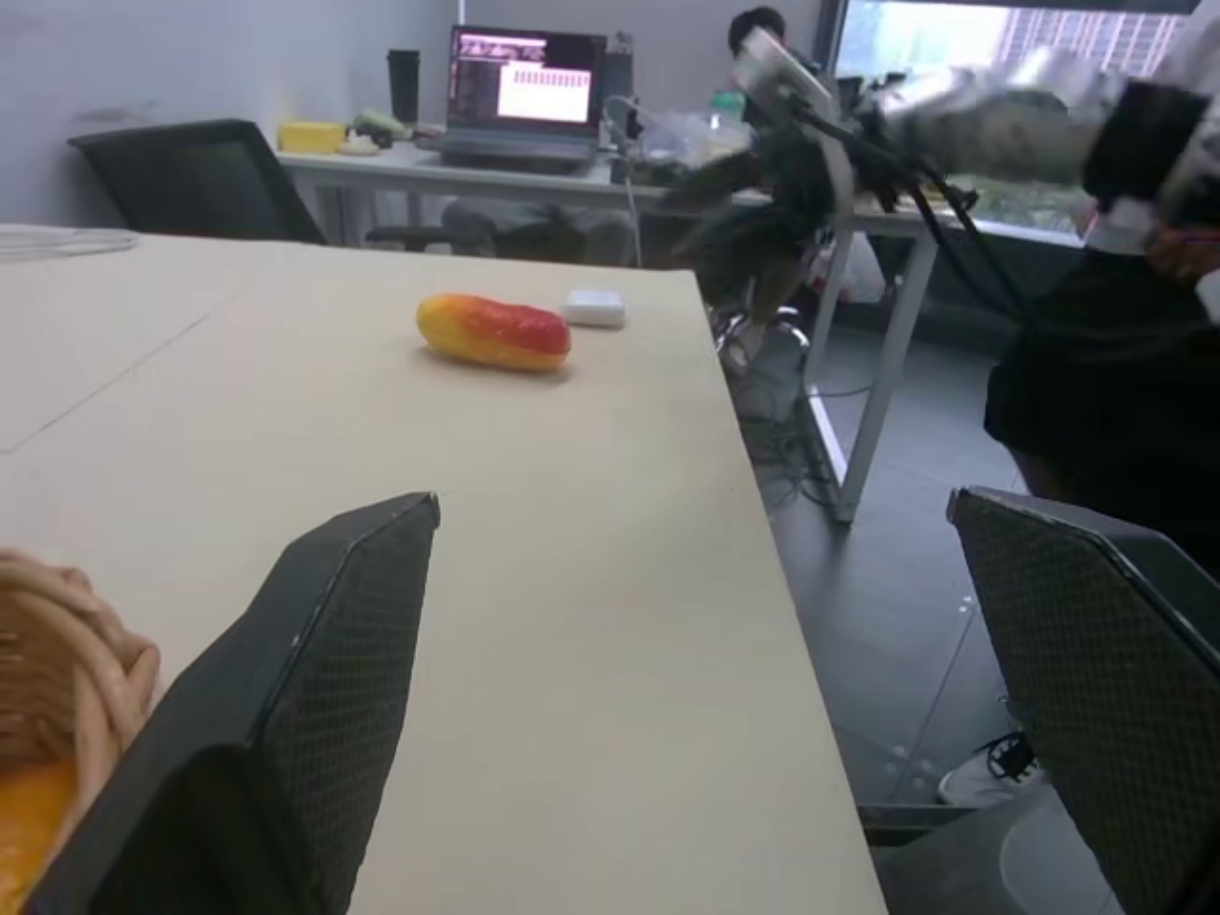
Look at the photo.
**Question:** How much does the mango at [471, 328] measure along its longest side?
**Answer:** ~11.3 cm

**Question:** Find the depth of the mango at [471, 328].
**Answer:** ~53.2 cm

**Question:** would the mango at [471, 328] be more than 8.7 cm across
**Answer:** no

